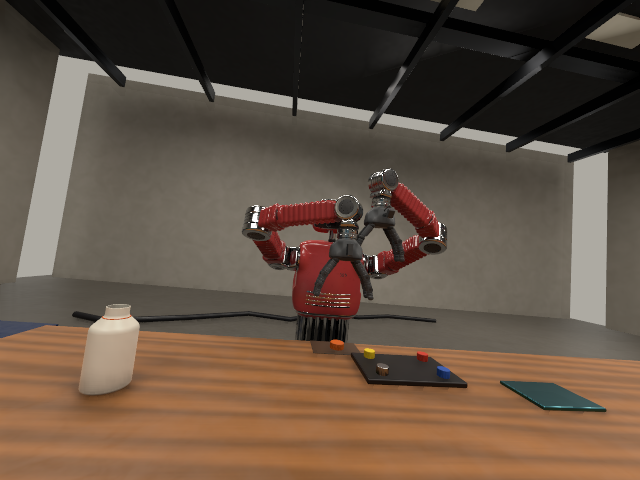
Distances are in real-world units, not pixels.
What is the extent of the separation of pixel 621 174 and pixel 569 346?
5747 mm

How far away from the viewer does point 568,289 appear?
773.2 cm

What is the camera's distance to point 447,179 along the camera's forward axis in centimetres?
742.9

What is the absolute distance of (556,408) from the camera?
1.529 ft

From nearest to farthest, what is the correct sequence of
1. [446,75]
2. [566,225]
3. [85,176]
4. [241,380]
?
[241,380]
[446,75]
[85,176]
[566,225]

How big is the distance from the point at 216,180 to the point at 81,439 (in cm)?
698.0

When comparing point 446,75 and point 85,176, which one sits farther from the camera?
point 85,176

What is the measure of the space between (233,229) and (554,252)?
974.0 cm

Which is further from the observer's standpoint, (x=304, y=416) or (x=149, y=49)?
(x=149, y=49)

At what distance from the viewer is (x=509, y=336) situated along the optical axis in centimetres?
461.8

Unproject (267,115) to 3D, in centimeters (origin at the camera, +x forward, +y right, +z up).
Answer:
(684.6, -145.4, 344.9)

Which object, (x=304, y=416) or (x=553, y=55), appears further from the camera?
(x=553, y=55)

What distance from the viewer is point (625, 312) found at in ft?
20.689

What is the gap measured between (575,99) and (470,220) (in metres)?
3.371

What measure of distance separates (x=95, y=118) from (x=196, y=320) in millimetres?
6342

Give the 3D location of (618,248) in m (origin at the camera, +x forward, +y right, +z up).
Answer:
(6.575, 7.942, -0.226)

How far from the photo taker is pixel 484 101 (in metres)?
4.845

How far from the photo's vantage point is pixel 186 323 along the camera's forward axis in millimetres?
3457

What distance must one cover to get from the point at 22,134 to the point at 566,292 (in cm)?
1427.2

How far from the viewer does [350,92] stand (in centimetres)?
576.1

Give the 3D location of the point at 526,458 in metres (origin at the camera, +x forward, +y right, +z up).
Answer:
(0.335, 0.280, -0.296)

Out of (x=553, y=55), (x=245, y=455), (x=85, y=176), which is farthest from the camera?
(x=85, y=176)

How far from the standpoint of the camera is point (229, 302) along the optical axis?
5104 mm
